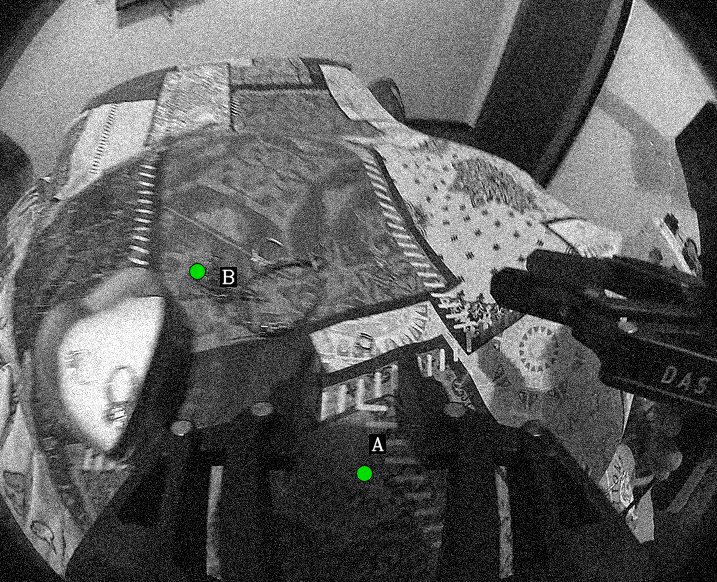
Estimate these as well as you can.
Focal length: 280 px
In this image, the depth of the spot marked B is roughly 16cm.
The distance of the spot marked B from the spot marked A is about 15cm.
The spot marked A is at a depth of 10cm.
